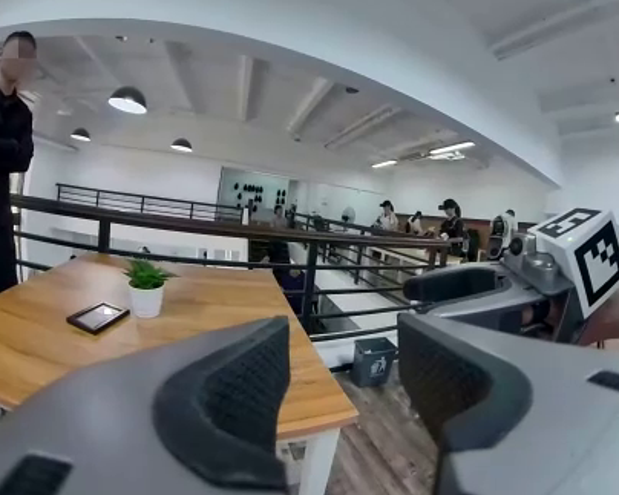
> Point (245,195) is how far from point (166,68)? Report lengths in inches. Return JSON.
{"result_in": 145.1}
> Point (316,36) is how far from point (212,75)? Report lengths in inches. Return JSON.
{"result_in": 140.9}
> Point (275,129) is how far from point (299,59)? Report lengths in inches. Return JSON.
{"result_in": 194.2}
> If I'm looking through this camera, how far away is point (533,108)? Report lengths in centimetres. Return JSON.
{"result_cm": 202.2}
